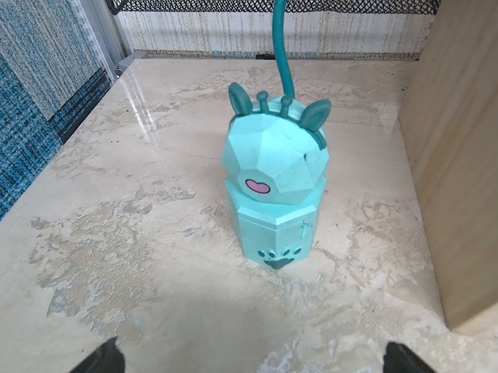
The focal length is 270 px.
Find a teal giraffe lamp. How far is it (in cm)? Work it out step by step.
Location: (274, 175)
Endpoints: (234, 111), (326, 119)
Size in the image = sqrt((326 - 234)^2 + (119 - 111)^2) = 92 px
Real size ≈ 4.8 cm
Distance from the camera = focal length * real size / size in the image = 270 * 4.8 / 92 = 14.1 cm
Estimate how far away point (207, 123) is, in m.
0.299
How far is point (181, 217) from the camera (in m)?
0.221
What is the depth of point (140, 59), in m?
0.405
